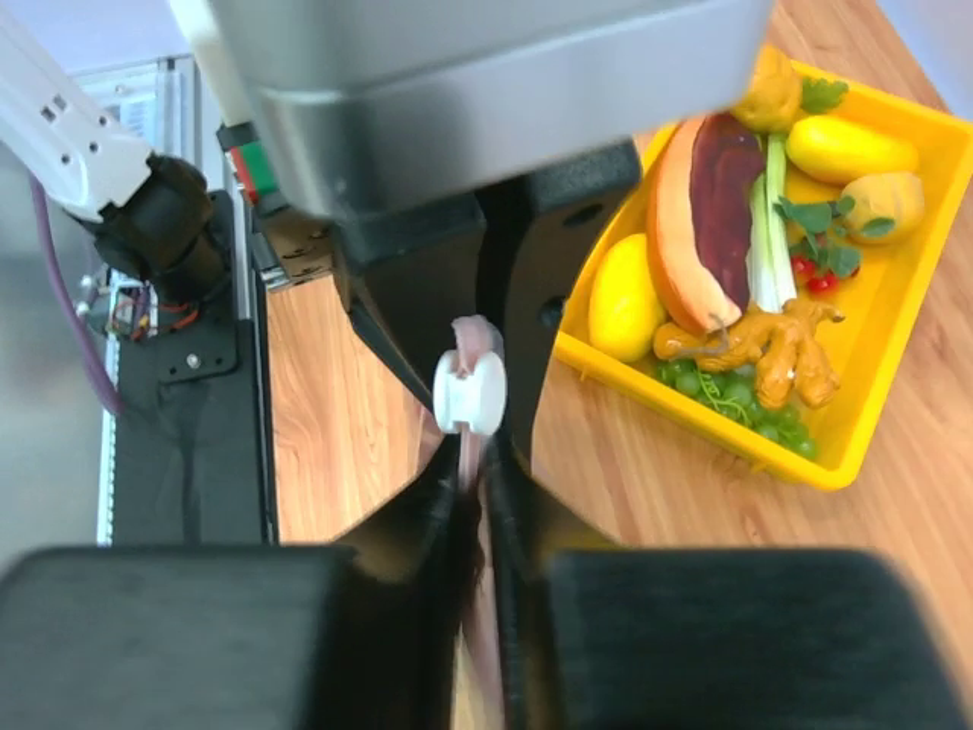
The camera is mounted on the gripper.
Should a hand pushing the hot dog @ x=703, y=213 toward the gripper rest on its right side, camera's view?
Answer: yes
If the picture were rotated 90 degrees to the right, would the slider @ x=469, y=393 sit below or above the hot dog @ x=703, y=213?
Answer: above
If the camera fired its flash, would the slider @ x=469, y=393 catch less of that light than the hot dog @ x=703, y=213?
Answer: no
